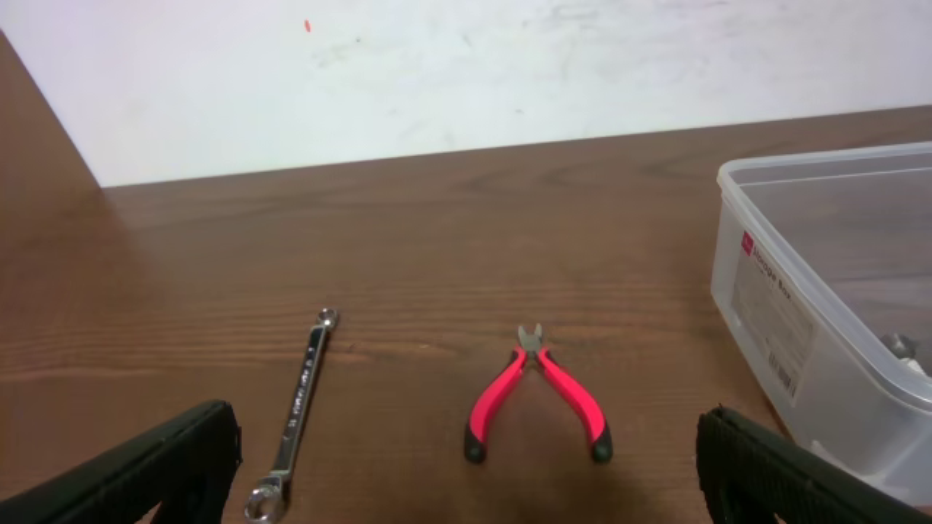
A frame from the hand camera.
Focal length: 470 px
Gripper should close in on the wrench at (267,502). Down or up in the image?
down
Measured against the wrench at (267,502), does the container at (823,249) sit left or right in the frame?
right
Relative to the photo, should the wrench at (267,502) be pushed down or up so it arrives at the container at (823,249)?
up
